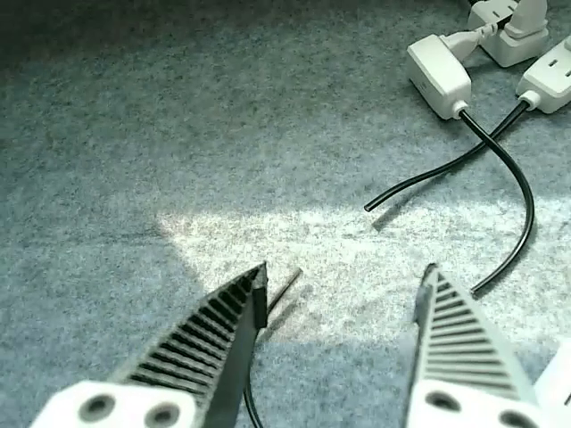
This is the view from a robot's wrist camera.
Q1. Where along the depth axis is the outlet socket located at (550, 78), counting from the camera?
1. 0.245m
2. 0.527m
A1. 1

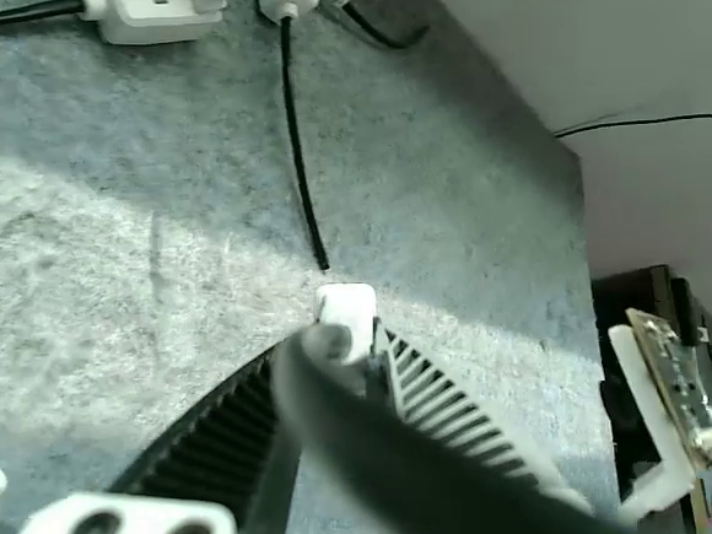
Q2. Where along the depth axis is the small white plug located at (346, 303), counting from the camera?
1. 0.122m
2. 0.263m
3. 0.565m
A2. 1

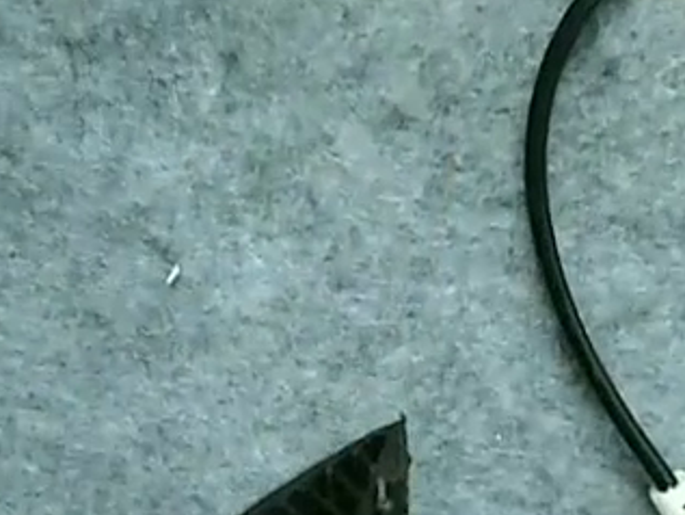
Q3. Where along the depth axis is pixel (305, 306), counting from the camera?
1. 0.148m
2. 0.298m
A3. 1

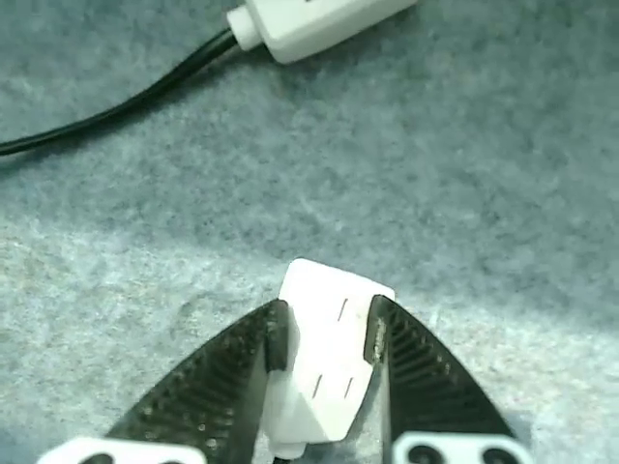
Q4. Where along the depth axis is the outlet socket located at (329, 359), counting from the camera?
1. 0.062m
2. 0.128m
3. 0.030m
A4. 2

